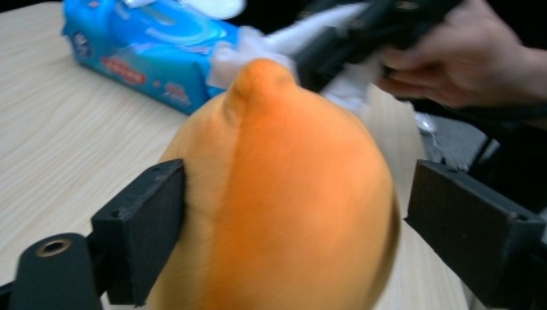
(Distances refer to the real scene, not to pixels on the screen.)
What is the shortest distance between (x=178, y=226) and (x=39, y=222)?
0.519 ft

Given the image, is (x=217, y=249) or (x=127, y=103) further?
(x=127, y=103)

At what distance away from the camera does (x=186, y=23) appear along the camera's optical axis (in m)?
0.307

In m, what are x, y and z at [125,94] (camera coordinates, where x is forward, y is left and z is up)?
(0.299, 0.158, 0.065)

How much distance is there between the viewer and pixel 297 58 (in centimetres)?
12.3

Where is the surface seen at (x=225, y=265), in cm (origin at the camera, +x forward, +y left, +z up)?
(7.9, 1.4, -3.1)

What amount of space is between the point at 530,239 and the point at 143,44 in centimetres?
30.0

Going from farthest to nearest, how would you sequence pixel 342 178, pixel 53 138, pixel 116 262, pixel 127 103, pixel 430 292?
pixel 127 103, pixel 53 138, pixel 430 292, pixel 342 178, pixel 116 262

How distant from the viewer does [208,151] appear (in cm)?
8.7

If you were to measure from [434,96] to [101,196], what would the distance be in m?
0.253

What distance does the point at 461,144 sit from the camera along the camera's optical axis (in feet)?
4.987

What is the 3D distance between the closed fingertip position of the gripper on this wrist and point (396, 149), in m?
0.222

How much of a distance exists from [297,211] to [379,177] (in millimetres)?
30

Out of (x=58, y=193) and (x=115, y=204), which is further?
(x=58, y=193)

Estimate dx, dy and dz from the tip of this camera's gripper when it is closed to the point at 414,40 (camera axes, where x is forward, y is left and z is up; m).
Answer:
(0.026, -0.061, 0.065)

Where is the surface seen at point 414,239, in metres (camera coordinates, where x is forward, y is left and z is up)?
(0.215, -0.109, -0.065)

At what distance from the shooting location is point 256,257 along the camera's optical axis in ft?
0.302

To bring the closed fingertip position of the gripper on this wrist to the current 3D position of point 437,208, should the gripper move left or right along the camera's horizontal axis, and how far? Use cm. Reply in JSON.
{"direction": "right", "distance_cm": 4.3}

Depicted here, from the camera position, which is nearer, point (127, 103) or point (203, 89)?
point (203, 89)

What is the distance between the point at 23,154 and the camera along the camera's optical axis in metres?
0.222

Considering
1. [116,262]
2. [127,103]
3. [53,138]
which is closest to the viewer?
[116,262]

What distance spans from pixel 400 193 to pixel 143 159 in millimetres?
226

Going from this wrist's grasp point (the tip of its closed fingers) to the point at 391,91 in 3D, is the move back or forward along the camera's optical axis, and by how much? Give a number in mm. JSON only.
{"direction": "forward", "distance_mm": 84}

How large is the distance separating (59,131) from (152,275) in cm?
24.1

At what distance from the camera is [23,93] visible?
0.277 meters

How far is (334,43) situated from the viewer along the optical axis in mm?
129

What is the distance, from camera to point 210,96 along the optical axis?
0.263 meters
